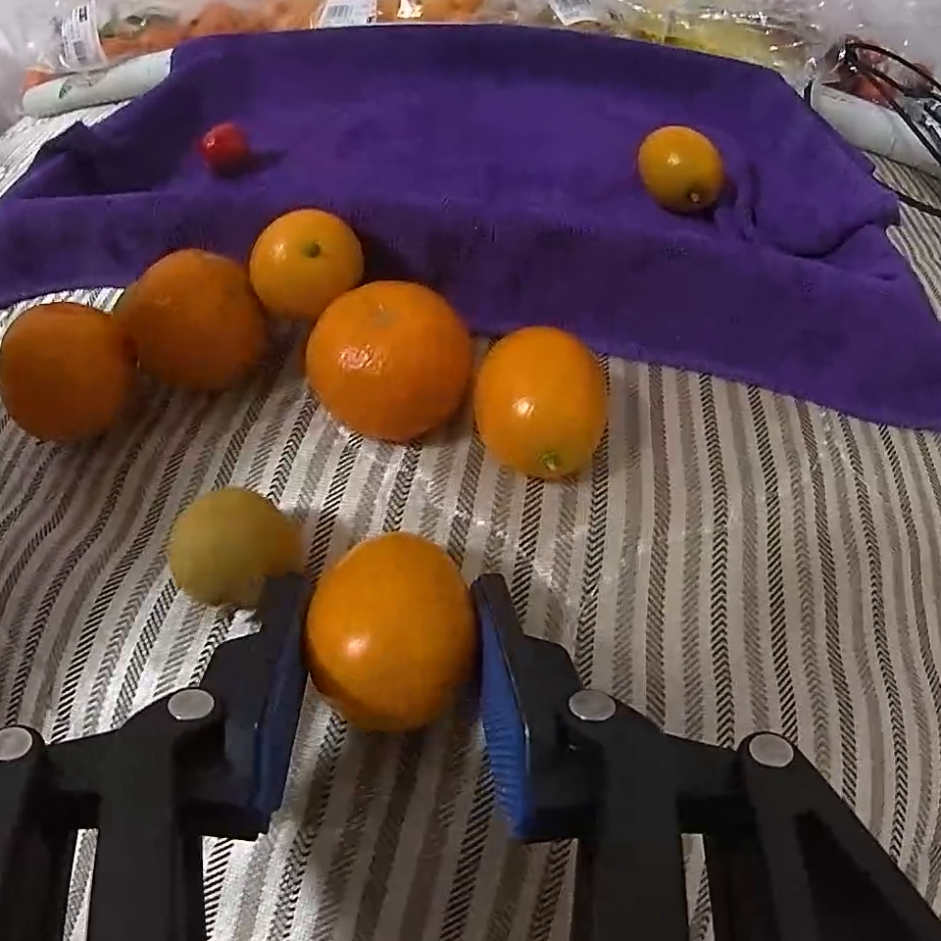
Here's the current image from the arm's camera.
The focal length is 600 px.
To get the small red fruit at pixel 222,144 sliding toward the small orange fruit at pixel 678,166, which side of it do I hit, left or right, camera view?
Left

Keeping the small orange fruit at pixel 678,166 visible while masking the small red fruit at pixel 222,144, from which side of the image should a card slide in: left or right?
Left

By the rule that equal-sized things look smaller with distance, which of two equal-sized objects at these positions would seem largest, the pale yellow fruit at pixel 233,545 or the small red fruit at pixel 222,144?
The pale yellow fruit

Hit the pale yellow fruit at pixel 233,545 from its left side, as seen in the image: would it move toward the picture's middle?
Yes

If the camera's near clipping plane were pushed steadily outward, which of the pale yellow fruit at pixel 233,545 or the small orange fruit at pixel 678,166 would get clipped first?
The pale yellow fruit

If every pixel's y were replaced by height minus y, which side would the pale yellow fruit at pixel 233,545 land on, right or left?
Left

